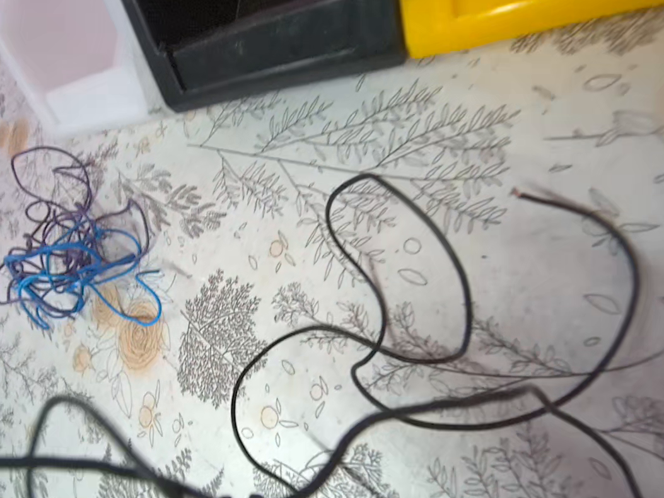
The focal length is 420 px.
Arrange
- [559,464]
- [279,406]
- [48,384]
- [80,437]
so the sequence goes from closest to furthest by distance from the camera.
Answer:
1. [559,464]
2. [279,406]
3. [80,437]
4. [48,384]

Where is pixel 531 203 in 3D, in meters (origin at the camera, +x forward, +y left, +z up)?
(0.162, -0.064, 0.014)

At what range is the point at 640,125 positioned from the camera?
0.155m

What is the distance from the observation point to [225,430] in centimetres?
18.9

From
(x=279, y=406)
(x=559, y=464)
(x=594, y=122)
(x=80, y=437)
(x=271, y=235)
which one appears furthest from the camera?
(x=80, y=437)

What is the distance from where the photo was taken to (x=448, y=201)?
173 millimetres

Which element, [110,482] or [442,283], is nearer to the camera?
[442,283]

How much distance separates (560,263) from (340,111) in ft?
0.347

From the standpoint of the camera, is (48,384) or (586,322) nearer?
(586,322)

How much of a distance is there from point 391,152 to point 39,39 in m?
0.236

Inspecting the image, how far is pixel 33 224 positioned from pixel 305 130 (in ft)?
0.832

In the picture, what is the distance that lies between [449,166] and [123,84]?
168mm

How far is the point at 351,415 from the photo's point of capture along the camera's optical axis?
16.8 centimetres

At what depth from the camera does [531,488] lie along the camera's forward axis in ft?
0.465

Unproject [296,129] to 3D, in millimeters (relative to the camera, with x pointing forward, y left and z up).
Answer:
(212, 20, 54)

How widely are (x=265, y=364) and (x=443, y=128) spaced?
0.117 metres

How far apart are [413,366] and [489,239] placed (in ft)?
0.163

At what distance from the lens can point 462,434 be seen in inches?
6.00

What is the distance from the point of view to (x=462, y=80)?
0.183m

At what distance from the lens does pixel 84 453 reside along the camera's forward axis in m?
0.226

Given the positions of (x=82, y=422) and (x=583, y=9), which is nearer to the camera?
(x=583, y=9)

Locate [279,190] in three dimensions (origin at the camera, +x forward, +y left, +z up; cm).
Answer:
(20.8, 2.7, 2.6)

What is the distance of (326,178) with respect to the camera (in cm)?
19.8
